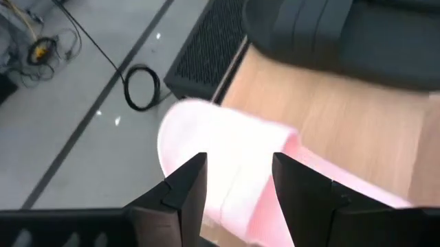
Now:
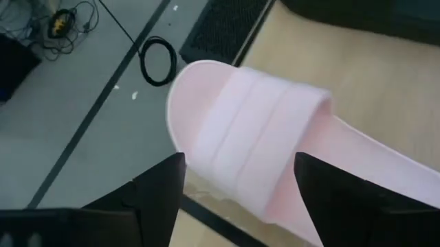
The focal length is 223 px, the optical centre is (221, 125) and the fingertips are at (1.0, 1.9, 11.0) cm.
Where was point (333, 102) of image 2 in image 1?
[300, 136]
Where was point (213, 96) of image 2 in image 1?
[198, 132]
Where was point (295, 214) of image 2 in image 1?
[274, 234]
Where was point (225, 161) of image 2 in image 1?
[211, 190]
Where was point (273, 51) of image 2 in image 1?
[250, 87]
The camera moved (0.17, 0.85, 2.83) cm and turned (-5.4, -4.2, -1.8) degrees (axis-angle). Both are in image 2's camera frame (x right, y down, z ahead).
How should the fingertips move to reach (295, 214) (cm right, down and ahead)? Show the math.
Match in image 1: (274, 234)
Lens distortion: small
With the camera's turn undone = (274, 234) rotated by (5.4, 4.2, 1.8) degrees = (286, 213)
Shift in x = 286 - 295 = -9 px, too small to triangulate
Depth ≈ 17.3 cm
Right of the camera = (x - centre x) · depth / focal length = (295 - 221) · 17.3 / 223 = 5.7 cm
Down from the camera = (y - centre y) · depth / focal length = (214 - 125) · 17.3 / 223 = 6.9 cm
Offset = (right, down, depth) - fingertips = (5.7, 6.9, 17.3) - (1.0, 1.9, 11.0) = (4.7, 5.0, 6.3) cm
Between the fingers? no
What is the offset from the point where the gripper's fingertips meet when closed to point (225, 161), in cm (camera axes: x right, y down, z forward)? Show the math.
Match in image 1: (211, 190)
Lens distortion: small
With the camera's turn undone = (211, 190) rotated by (5.4, 4.2, 1.8) degrees = (226, 168)
Shift in y = 168 - 161 = 7 px, too small to triangulate
Depth ≈ 17.0 cm
Right of the camera = (x - centre x) · depth / focal length = (225 - 221) · 17.0 / 223 = 0.3 cm
Down from the camera = (y - centre y) · depth / focal length = (161 - 125) · 17.0 / 223 = 2.7 cm
Offset = (right, down, depth) - fingertips = (0.3, 2.7, 17.0) - (1.0, 1.9, 11.0) = (-0.7, 0.8, 6.0) cm
Between the fingers? no
